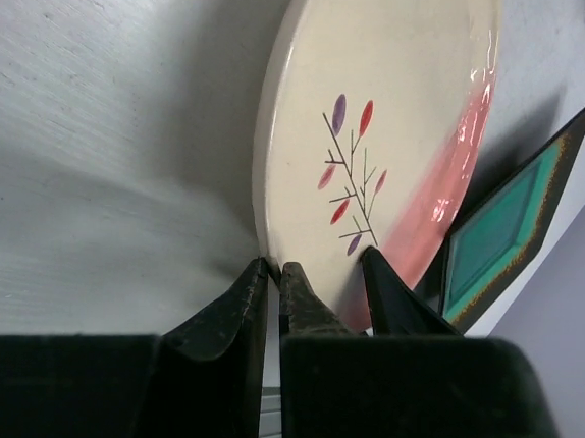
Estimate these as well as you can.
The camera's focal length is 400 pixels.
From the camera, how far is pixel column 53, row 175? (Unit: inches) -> 5.5 inches from the camera.
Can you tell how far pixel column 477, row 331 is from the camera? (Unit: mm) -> The camera is 577 millimetres from pixel column 477, row 331.
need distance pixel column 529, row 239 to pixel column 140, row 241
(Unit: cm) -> Looks like 44.0 centimetres.
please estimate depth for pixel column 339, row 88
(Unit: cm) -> Somewhere near 15.0 centimetres.
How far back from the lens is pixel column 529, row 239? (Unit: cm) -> Roughly 45.5 centimetres.
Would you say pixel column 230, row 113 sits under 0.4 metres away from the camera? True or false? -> True.
